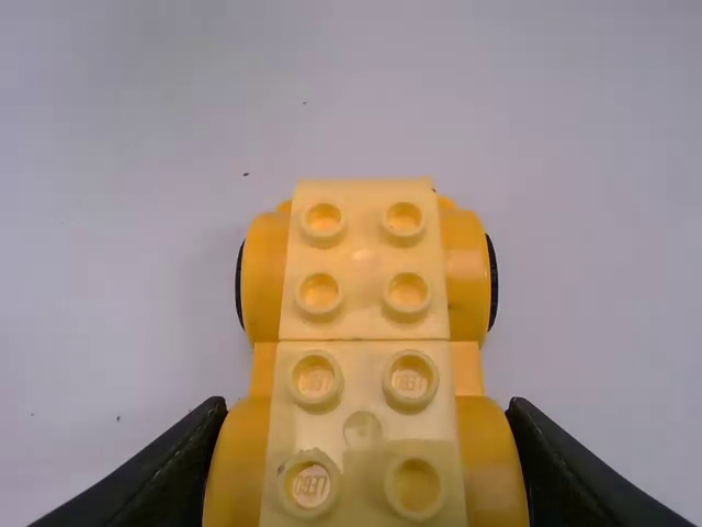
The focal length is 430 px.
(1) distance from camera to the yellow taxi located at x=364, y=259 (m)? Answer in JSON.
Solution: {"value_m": 0.08}
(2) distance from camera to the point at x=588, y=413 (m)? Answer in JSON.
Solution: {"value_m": 0.11}
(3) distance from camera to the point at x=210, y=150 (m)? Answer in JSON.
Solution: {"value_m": 0.15}
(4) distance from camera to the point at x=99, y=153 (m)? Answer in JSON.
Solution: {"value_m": 0.15}
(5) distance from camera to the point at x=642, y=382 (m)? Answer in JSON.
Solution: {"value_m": 0.11}
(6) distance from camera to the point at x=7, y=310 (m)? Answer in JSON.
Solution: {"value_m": 0.12}
